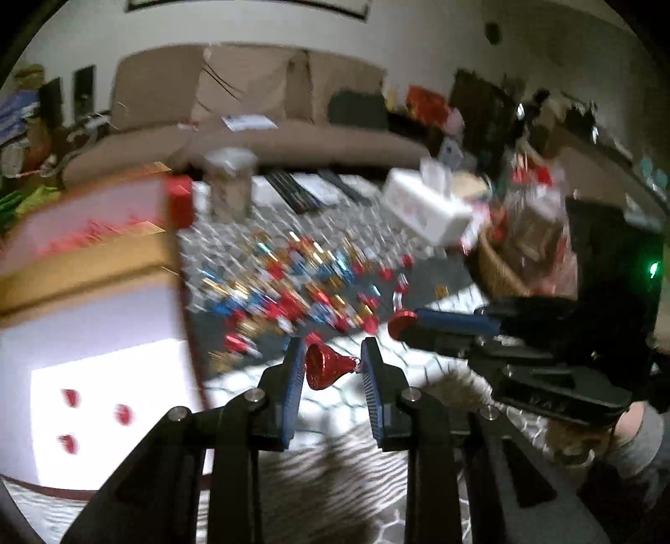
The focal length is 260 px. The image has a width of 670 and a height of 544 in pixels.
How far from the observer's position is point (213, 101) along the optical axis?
985 millimetres

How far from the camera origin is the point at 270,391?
83mm

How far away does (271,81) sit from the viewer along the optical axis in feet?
3.49

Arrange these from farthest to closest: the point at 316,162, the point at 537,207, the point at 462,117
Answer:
the point at 462,117, the point at 316,162, the point at 537,207

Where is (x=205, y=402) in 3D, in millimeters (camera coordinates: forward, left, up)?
(196, 117, -110)

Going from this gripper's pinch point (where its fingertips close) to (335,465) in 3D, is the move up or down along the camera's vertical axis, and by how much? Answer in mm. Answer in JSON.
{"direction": "down", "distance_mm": 123}

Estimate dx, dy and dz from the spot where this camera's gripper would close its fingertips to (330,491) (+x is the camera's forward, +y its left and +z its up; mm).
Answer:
(31, 3, -139)

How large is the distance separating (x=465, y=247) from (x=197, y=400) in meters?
0.53

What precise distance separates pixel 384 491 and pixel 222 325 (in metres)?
0.23

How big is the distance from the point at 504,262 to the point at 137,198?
0.58 metres

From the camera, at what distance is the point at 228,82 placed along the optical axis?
963 millimetres

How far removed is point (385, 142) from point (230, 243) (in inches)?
44.25

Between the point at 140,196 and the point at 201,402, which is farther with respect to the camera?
the point at 140,196

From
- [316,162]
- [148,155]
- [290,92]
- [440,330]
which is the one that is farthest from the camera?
[290,92]

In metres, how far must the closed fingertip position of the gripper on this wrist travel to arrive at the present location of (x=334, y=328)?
0.16

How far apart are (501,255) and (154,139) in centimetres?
125.5

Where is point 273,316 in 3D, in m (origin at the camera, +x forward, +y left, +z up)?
(0.275, 0.066, -0.039)

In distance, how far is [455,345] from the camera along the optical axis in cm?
13.9

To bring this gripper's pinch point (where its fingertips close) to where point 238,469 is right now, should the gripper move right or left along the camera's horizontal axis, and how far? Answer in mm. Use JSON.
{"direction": "left", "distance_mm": 22}

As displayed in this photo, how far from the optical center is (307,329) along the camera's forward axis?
0.932 ft

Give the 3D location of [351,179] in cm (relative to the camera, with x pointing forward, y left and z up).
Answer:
(64.0, -4.6, 26.4)

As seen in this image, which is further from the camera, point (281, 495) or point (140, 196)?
point (140, 196)

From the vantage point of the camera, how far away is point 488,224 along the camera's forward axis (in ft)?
1.58

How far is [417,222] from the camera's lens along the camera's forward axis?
454 millimetres

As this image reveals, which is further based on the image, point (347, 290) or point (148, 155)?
point (148, 155)

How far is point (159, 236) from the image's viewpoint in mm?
165

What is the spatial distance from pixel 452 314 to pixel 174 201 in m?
0.39
